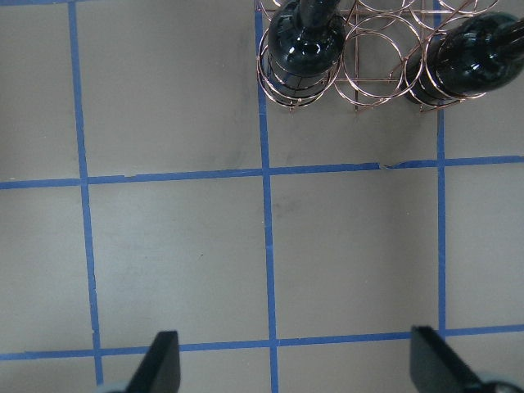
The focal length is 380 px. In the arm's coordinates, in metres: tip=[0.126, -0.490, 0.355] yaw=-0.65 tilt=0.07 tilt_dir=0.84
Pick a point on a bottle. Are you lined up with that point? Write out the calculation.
Bottle: pixel (477, 57)
Going straight down, the gripper lands at: (272, 233)
Gap right in the picture ≈ 0.182 m
Gap up in the picture ≈ 0.176 m
Picture right, in the arm's axes = (cos(yaw), sin(yaw)) = (cos(-0.65), sin(-0.65)) = (0.796, -0.605)
Picture up, in the arm's axes = (-sin(yaw), cos(yaw)) = (0.605, 0.796)
Move = gap right × picture right + gap up × picture up = 0.182 × (0.796, -0.605) + 0.176 × (0.605, 0.796) = (0.251, 0.030) m
Goal = tip + move = (0.126, -0.490) + (0.251, 0.030) = (0.377, -0.460) m
Length of the move = √(0.251² + 0.030²) = 0.253 m
Lined up (within 0.02 m)? 0.253 ≥ 0.02, so no
